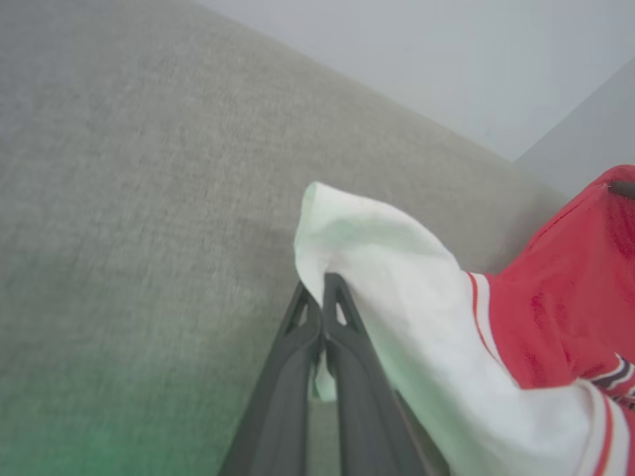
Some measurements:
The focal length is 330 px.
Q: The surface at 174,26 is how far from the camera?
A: Approximately 195mm
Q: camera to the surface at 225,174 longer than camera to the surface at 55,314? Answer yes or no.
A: Yes
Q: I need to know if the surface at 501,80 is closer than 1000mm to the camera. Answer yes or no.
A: Yes
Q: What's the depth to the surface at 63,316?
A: Approximately 89mm
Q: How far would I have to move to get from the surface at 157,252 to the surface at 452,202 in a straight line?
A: Approximately 175mm
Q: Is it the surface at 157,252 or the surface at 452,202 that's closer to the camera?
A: The surface at 157,252
